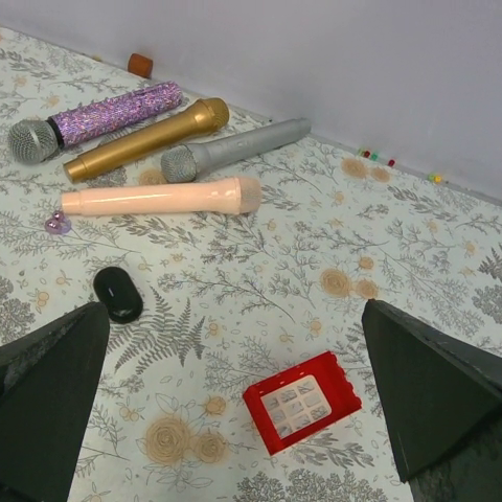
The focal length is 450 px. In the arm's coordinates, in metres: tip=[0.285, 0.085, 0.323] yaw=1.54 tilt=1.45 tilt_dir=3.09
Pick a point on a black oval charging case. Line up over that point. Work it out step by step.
Black oval charging case: pixel (114, 287)
Where the gripper would land: (175, 462)
Error right in the picture ≈ -0.077 m
Error up in the picture ≈ 0.163 m
Picture right, in the arm's axes = (cos(yaw), sin(yaw)) = (cos(1.54), sin(1.54)) = (0.031, 1.000)
Picture up, in the arm's axes = (-sin(yaw), cos(yaw)) = (-1.000, 0.031)
Move = error right × picture right + error up × picture up = -0.077 × (0.031, 1.000) + 0.163 × (-1.000, 0.031) = (-0.165, -0.072) m
Target = tip + move = (0.285, 0.085) + (-0.165, -0.072) = (0.120, 0.013) m
Distance to move = √((-0.165)² + (-0.072)²) = 0.180 m
Already lined up (within 0.02 m)? 0.180 ≥ 0.02, so no
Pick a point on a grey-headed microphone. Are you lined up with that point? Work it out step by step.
Grey-headed microphone: pixel (195, 157)
Where the gripper would land: (175, 462)
Error right in the picture ≈ -0.005 m (measured parallel to the ground, though from here the point appears right of the landing spot)
Error up in the picture ≈ 0.340 m
Picture right, in the arm's axes = (cos(yaw), sin(yaw)) = (cos(1.54), sin(1.54)) = (0.031, 1.000)
Picture up, in the arm's axes = (-sin(yaw), cos(yaw)) = (-1.000, 0.031)
Move = error right × picture right + error up × picture up = -0.005 × (0.031, 1.000) + 0.340 × (-1.000, 0.031) = (-0.340, 0.006) m
Target = tip + move = (0.285, 0.085) + (-0.340, 0.006) = (-0.055, 0.091) m
Distance to move = √((-0.340)² + 0.006²) = 0.340 m
Lined up (within 0.02 m)? 0.340 ≥ 0.02, so no
